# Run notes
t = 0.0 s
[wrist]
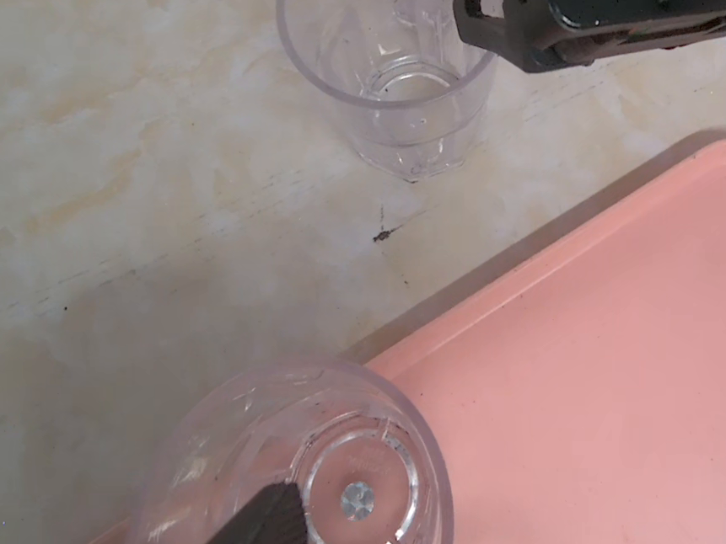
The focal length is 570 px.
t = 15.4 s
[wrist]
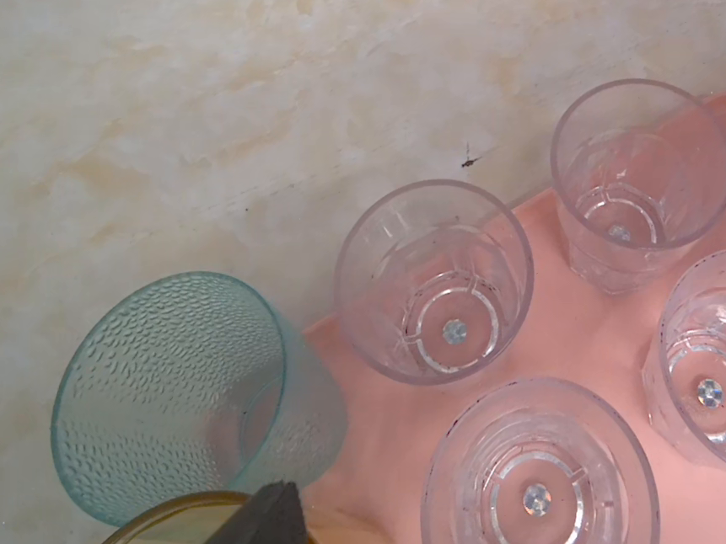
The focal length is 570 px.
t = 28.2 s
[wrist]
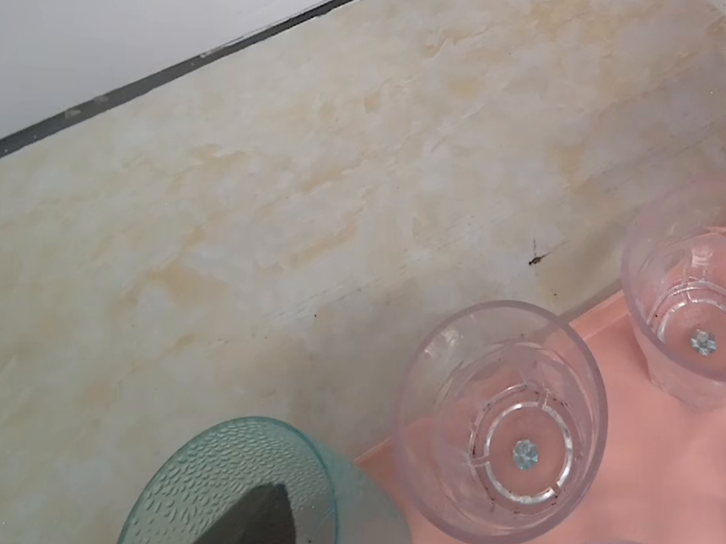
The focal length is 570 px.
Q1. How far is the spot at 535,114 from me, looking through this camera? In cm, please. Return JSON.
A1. {"estimate_cm": 37.4}

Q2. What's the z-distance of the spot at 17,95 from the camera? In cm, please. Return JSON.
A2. {"estimate_cm": 56.8}

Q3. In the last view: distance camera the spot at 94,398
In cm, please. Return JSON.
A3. {"estimate_cm": 41.7}

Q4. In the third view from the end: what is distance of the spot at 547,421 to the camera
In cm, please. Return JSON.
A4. {"estimate_cm": 23.9}

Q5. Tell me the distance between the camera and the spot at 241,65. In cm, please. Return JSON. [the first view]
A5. {"estimate_cm": 31.3}

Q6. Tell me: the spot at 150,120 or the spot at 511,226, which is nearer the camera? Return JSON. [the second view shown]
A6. {"estimate": "spot at 511,226"}

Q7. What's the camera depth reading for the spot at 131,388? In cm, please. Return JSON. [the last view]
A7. {"estimate_cm": 40.9}

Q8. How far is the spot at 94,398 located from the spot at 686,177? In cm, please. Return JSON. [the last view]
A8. {"estimate_cm": 39.1}

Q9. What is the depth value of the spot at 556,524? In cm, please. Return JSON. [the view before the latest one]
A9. {"estimate_cm": 27.7}

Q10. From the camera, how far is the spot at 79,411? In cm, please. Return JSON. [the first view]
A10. {"estimate_cm": 28.7}

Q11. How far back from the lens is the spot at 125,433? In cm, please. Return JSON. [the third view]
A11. {"estimate_cm": 39.7}

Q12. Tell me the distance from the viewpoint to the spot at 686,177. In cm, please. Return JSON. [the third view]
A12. {"estimate_cm": 31.3}

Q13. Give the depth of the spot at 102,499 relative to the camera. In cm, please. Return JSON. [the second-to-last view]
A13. {"estimate_cm": 22.1}

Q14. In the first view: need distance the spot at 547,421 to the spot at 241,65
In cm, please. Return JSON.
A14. {"estimate_cm": 22.7}

